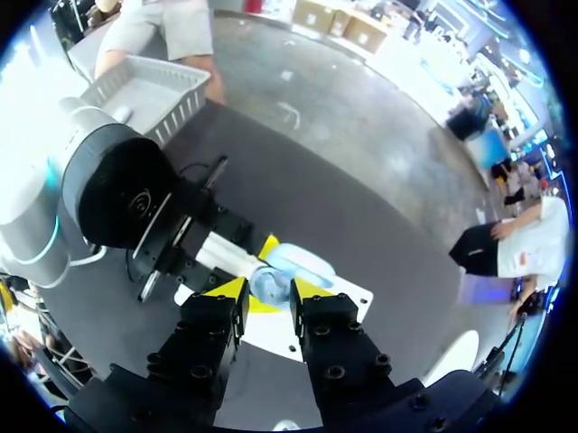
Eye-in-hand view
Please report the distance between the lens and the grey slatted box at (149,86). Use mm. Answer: 322 mm
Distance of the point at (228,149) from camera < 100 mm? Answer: No
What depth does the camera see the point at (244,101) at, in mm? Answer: 1243 mm
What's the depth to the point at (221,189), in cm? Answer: 29.3 cm
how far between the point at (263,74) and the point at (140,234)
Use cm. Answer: 173.2 cm
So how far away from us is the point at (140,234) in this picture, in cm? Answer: 10.9 cm
